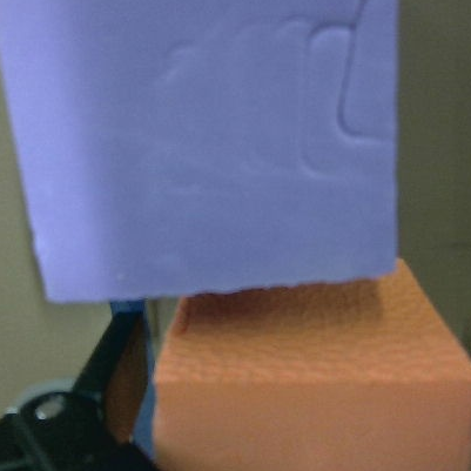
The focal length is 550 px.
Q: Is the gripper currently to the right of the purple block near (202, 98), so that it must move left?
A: yes
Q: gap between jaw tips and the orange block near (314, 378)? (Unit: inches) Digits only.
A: 2.5
